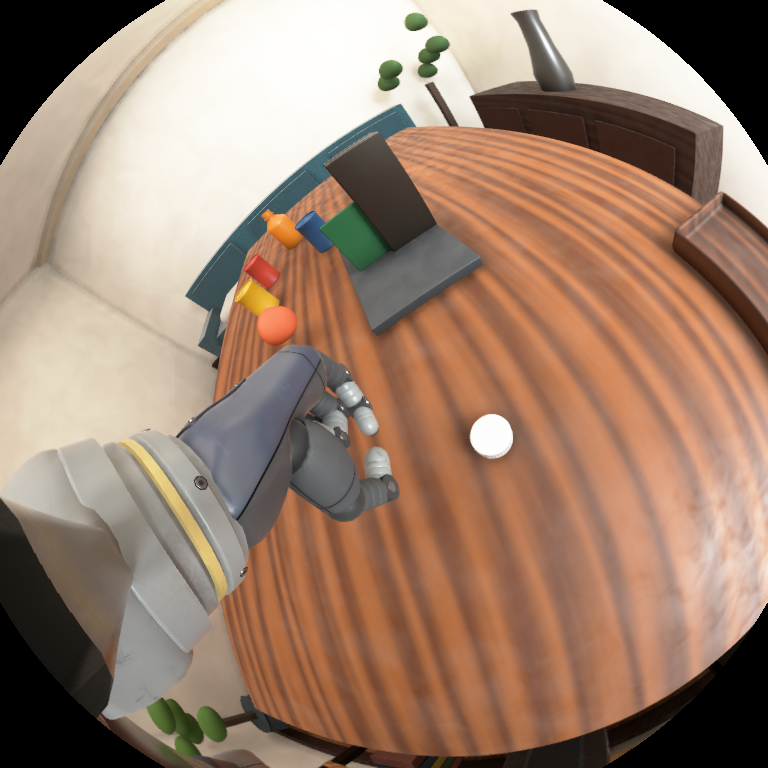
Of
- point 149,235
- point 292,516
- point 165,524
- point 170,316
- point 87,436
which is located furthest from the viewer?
point 170,316

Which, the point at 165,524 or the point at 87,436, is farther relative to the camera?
the point at 87,436

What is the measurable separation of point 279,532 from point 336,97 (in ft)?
8.210

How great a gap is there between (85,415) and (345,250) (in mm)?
2464

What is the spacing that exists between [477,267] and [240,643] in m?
0.664

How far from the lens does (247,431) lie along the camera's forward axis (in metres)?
0.074

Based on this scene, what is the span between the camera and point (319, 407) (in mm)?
165

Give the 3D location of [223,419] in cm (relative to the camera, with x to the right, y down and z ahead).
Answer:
(-5.0, 1.1, 7.3)

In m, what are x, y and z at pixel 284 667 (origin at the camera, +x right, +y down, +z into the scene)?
(-0.134, 0.381, 0.191)

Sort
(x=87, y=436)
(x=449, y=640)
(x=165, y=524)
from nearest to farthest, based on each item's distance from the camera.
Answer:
(x=165, y=524)
(x=449, y=640)
(x=87, y=436)

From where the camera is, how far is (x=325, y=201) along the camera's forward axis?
0.754m

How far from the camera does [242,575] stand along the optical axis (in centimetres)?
5.5

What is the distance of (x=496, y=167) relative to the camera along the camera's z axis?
1.168ft

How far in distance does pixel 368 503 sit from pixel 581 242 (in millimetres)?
341

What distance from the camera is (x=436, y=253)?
1.028ft

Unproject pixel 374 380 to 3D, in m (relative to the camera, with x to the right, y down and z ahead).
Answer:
(-0.011, -0.004, 0.303)

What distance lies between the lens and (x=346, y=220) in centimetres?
31.0

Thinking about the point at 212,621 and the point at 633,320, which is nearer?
the point at 633,320

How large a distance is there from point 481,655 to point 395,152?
1.160 m

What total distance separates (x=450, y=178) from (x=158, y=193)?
240.4cm

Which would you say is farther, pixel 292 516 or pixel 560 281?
pixel 292 516

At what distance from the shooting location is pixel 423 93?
120.5 centimetres

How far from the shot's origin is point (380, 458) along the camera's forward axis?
0.160 m
